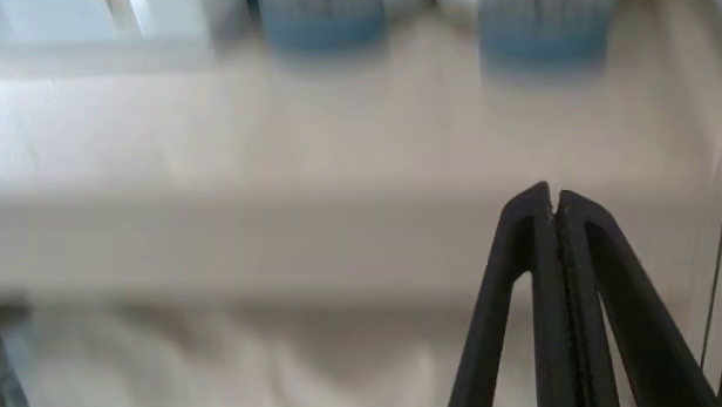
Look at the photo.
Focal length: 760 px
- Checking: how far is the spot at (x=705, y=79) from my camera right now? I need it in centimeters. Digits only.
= 55.2
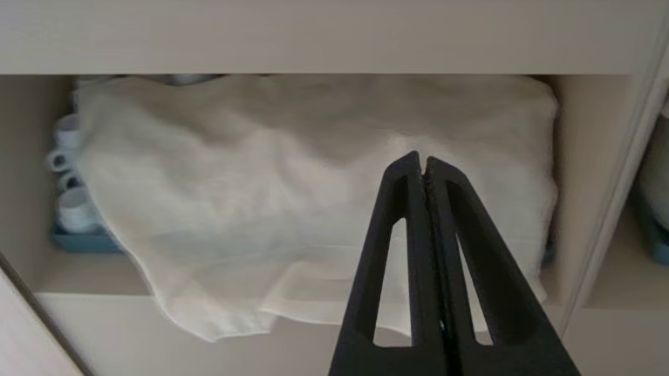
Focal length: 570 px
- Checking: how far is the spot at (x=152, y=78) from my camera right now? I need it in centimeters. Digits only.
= 91.2
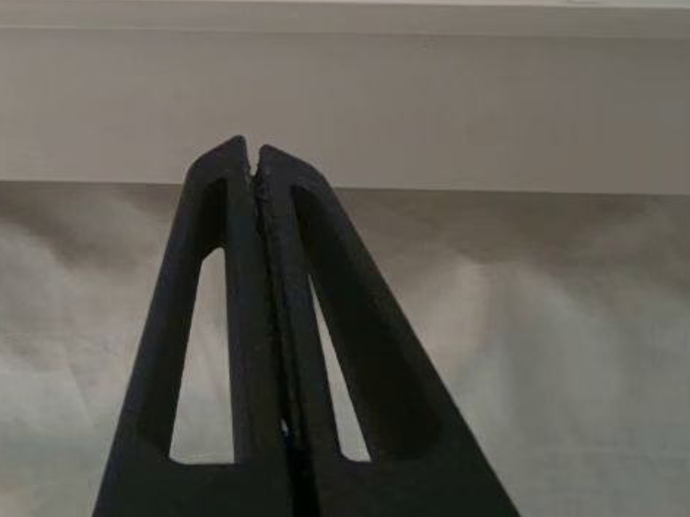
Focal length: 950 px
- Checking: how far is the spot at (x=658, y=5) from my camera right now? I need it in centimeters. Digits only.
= 38.9
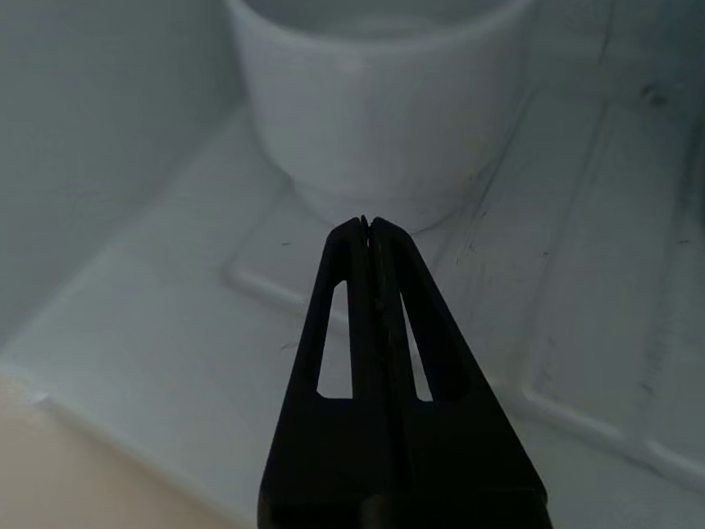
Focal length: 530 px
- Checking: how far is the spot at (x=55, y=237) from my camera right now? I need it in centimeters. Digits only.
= 17.0
